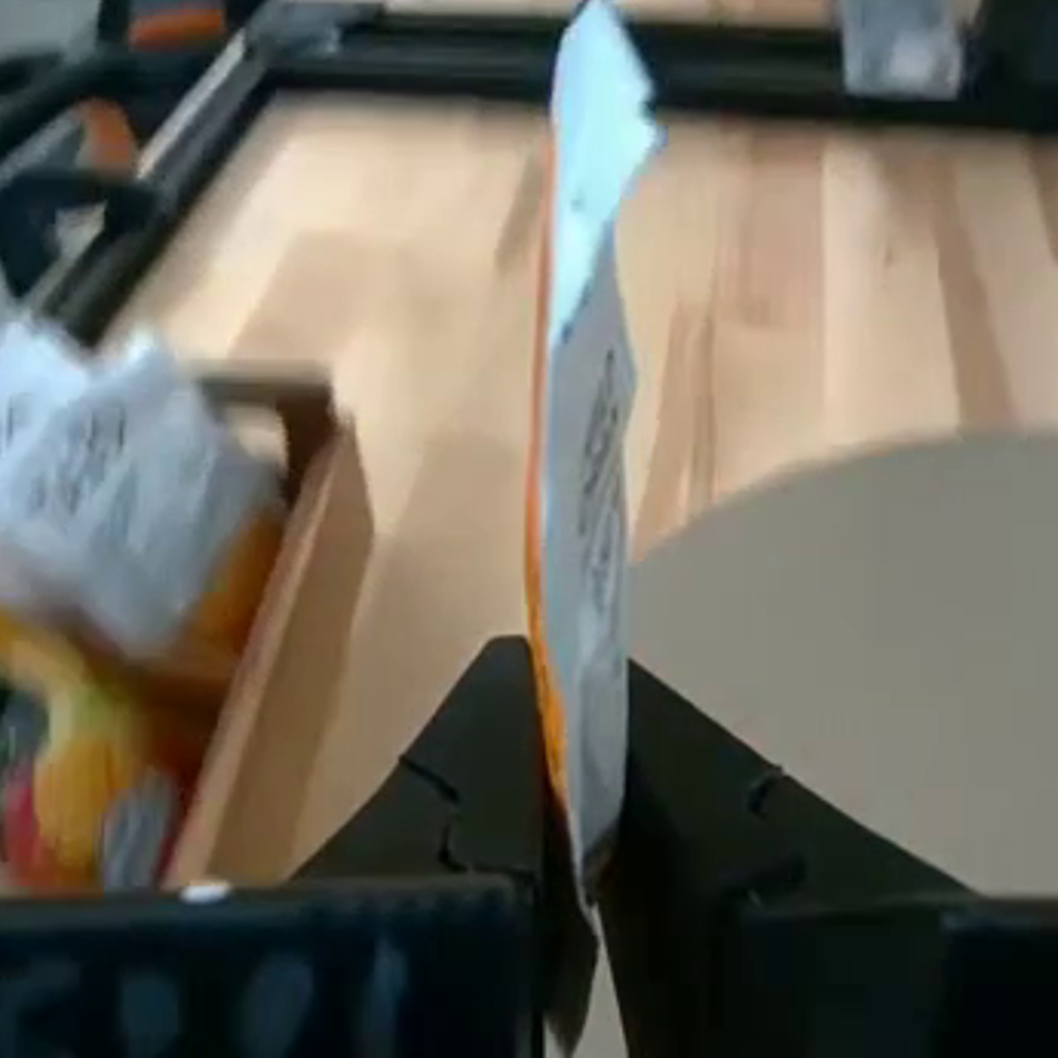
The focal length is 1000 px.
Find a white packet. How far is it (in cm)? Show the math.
Position in the image: (108, 510)
Edge pixels: (25, 434), (194, 603)
Size in the image = √((194 − 25)² + (603 − 434)²) = 239 px
Real size ≈ 5.8 cm
Distance = focal length × real size ÷ size in the image = 1000 × 5.8 ÷ 239 = 24.3 cm
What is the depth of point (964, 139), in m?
0.447
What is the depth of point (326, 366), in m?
0.367
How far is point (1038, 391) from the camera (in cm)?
33.9
